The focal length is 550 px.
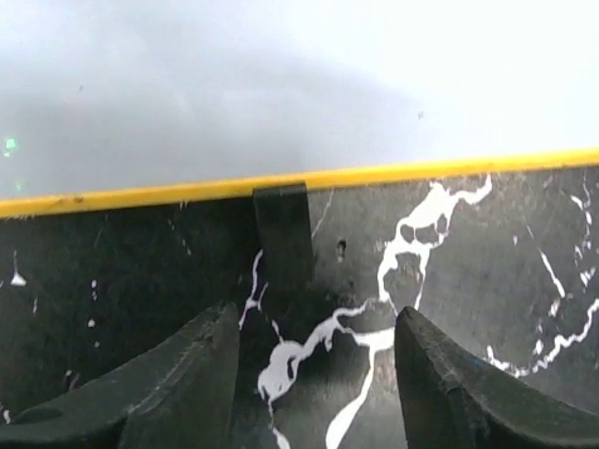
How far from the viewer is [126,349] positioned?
0.560ft

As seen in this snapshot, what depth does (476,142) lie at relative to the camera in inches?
5.27

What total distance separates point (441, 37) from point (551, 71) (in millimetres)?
28

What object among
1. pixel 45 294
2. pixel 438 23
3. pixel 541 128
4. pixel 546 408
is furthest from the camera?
pixel 45 294

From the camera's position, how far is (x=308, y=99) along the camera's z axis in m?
0.127

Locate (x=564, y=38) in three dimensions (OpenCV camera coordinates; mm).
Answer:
(54, -38, 110)

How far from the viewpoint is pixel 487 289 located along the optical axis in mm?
179

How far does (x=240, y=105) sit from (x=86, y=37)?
4.1 cm

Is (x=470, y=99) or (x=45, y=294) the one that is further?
(x=45, y=294)

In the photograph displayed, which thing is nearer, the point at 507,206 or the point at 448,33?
the point at 448,33

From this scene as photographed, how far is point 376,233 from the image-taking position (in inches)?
6.85

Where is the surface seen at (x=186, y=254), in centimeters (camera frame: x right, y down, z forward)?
(-3.5, 0.9, 17.0)

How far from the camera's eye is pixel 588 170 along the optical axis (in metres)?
0.178

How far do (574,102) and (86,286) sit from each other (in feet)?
0.474

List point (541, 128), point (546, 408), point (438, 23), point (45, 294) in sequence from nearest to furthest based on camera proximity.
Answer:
1. point (546, 408)
2. point (438, 23)
3. point (541, 128)
4. point (45, 294)

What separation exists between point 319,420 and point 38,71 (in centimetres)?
13.1

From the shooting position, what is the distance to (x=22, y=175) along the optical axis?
0.141 meters

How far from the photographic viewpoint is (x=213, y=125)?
133 mm

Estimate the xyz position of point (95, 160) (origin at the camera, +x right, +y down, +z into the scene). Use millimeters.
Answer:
(-51, -16, 138)

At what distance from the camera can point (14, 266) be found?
0.544ft

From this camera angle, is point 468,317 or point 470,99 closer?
point 470,99

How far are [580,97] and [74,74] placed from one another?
4.73 inches

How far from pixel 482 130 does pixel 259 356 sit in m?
0.097
